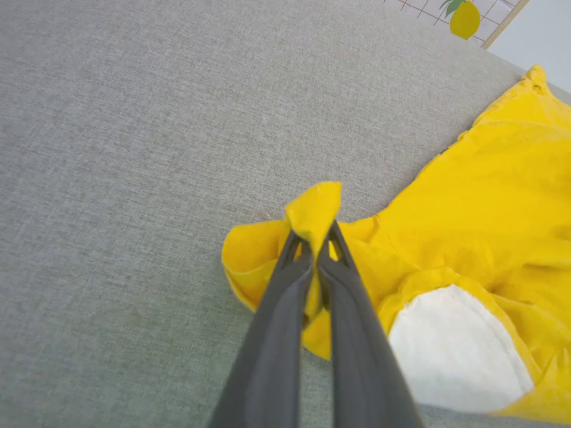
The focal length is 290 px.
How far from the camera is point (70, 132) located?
0.483ft

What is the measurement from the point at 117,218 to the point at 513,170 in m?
0.243

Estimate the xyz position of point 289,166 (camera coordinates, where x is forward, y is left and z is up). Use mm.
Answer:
(163, -2, 27)

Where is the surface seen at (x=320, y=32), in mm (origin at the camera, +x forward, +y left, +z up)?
(224, -28, 145)

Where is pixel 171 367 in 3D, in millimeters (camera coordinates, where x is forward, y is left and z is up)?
(119, 46, -61)

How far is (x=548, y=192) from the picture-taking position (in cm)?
19.2

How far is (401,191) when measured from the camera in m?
0.170

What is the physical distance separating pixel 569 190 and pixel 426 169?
0.122 meters

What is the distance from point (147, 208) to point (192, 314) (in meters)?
0.054

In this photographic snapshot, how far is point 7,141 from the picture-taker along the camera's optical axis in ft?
0.459

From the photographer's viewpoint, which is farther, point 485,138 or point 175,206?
point 485,138

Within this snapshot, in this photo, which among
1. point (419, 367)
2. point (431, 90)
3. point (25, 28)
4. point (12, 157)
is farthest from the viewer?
point (431, 90)

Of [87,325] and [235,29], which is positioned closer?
[87,325]

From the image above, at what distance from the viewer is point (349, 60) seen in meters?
0.215

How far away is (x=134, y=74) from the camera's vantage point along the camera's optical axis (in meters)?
0.169

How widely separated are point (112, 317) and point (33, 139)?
9.7 cm

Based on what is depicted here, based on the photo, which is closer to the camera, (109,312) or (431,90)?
(109,312)

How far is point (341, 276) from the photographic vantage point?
0.075 metres

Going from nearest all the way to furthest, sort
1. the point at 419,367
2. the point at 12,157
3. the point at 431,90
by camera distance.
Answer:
the point at 419,367 → the point at 12,157 → the point at 431,90

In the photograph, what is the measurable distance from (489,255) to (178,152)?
181 mm

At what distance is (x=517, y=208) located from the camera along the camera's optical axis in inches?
7.14

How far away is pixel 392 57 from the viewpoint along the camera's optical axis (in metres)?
0.232

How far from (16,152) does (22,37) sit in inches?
3.32
